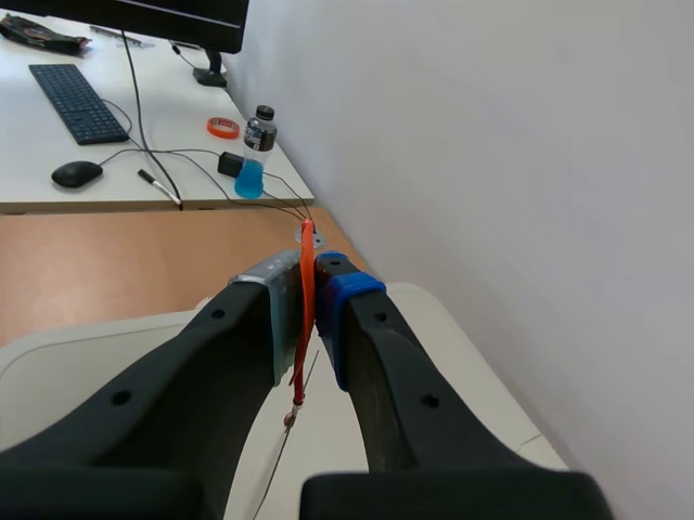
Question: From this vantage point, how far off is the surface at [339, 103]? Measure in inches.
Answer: about 39.9 inches

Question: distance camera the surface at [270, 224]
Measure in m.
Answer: about 0.989 metres

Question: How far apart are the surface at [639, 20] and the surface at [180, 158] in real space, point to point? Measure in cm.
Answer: about 94.2 centimetres

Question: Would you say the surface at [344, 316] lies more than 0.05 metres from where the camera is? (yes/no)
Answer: yes

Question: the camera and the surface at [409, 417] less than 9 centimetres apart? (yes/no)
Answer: yes

